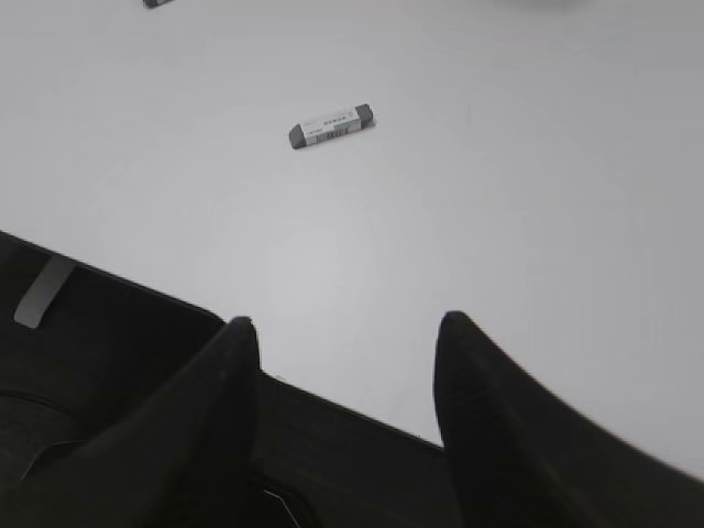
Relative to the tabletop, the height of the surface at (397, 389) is 0 millimeters.
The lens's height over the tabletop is 327 millimeters.
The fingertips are 207 millimeters off the tabletop.
